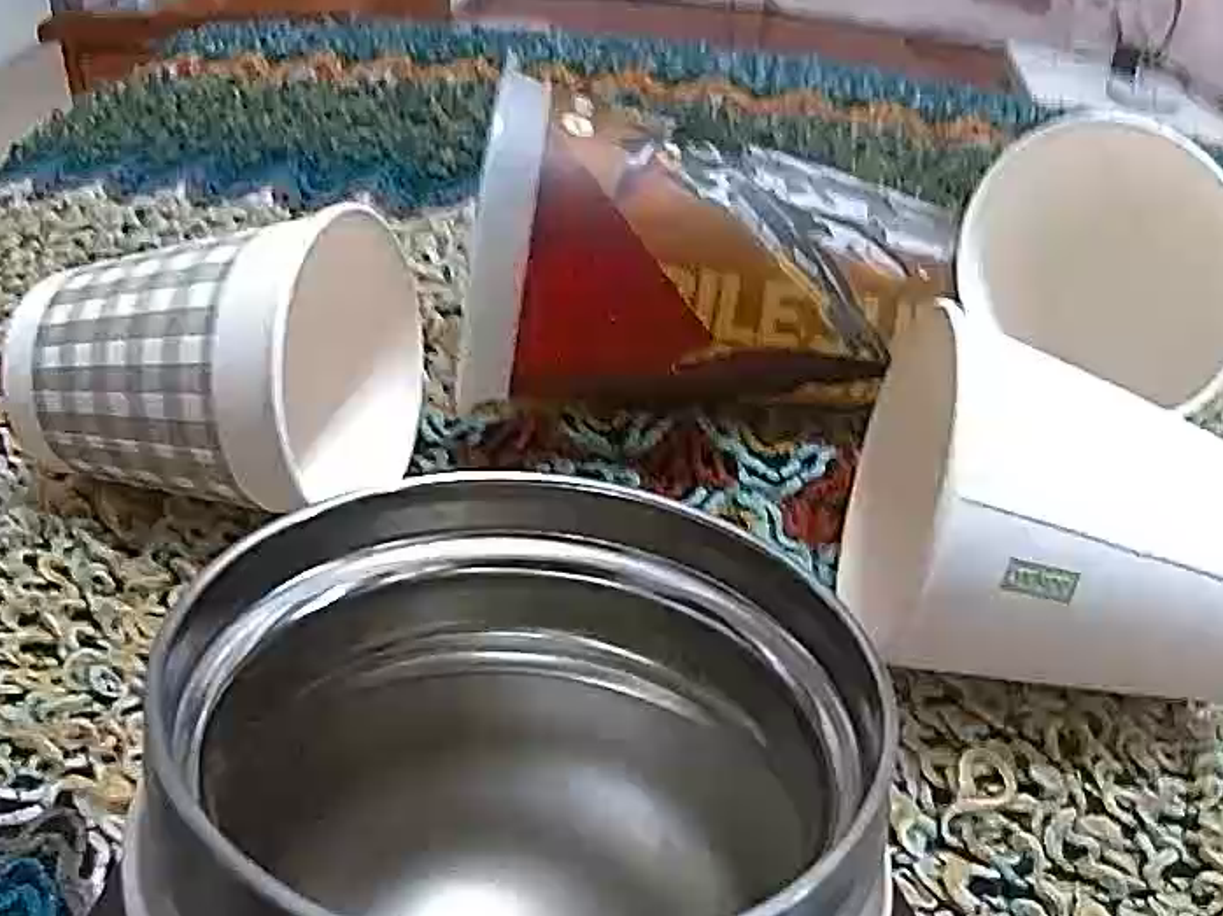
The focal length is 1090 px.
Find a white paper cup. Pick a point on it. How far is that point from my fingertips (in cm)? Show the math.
Where the fingertips would meet: at (511, 843), depth ~ 12.9 cm
White paper cup: at (256, 365), depth ~ 20.3 cm
Ahead = object depth - fingertip depth = 20.3 - 12.9 = 7.4 cm
Right of the fingertips ~ -4.9 cm
Down from the fingertips ~ -7.1 cm
Total distance = sqrt(ahead**2 + right**2 + down**2) = sqrt(7.4**2 + (-4.9)**2 + (-7.1)**2) = 11.4 cm
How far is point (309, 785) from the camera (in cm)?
10.7
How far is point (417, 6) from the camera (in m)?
1.364
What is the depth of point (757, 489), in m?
0.247
